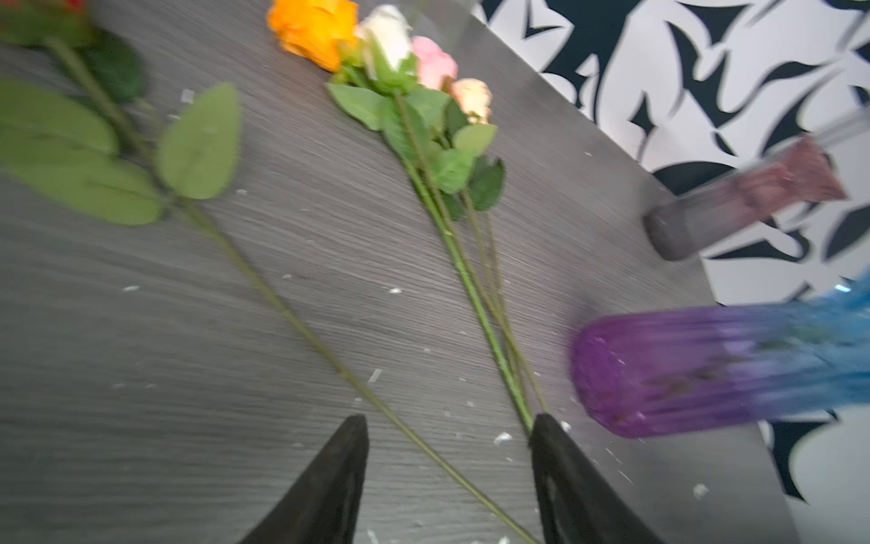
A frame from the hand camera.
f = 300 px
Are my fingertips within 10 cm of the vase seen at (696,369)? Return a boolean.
false

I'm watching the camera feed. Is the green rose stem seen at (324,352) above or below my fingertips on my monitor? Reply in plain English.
The green rose stem seen at (324,352) appears above the fingertips in the image.

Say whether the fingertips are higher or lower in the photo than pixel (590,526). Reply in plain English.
In the photo, the fingertips appear higher than pixel (590,526).

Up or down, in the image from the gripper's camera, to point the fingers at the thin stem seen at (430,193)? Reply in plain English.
As shown by the wrist cam, the gripper reaches the thin stem seen at (430,193) in aim by moving up.

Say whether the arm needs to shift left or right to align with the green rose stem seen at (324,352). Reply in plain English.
To bring the tool in line with the green rose stem seen at (324,352), nudge it left.

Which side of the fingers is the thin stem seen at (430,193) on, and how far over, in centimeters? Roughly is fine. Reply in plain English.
In the left-right direction, the thin stem seen at (430,193) is displaced from the claw by 1 cm left.

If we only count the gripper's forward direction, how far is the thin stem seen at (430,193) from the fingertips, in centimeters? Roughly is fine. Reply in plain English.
The along-axis distance from the fingertips to the thin stem seen at (430,193) works out to 21 cm.

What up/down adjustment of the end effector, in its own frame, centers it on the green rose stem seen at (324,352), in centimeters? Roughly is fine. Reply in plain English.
The up/down offset of the green rose stem seen at (324,352) from the tool axis, in the gripper's frame, is 4 cm down.

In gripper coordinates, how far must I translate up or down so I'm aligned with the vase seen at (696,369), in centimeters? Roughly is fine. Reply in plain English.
For the arm to point straight at the vase seen at (696,369), its up/down shift in the gripper's frame is 8 cm down.

